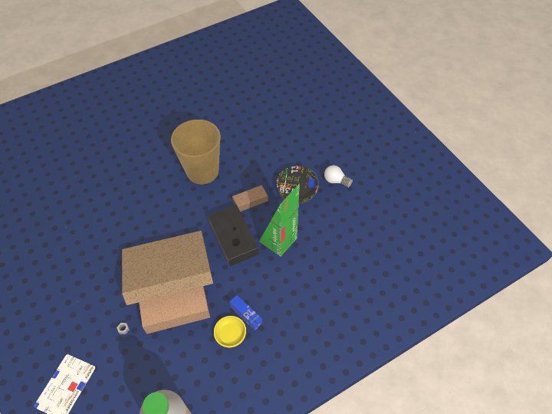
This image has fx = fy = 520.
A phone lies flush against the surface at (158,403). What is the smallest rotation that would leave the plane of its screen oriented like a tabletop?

0°

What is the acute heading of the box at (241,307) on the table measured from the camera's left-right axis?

45°

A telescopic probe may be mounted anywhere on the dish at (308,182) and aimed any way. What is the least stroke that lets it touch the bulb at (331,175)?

1.5 cm

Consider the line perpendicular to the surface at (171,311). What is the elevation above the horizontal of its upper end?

90°

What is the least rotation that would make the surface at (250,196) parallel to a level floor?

1°

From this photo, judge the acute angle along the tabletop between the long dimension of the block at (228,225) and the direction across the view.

65°

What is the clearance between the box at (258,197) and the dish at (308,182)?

2.3 cm

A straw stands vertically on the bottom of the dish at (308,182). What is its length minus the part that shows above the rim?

1.6 cm

